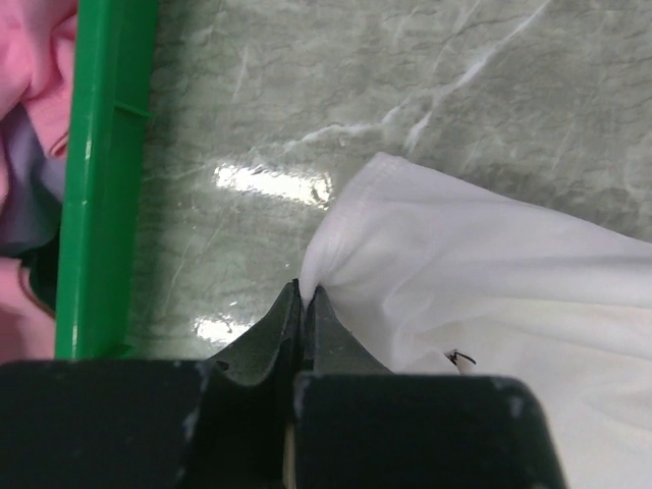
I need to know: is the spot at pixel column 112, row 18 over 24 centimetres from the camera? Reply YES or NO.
NO.
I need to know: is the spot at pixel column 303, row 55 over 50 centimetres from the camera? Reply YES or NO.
NO.
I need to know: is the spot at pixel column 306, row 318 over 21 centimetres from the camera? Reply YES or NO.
NO.
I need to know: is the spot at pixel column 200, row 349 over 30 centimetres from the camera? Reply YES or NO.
NO.
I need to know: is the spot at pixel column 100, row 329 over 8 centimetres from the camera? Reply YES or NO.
YES.
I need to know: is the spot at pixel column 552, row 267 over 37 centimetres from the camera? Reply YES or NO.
NO.
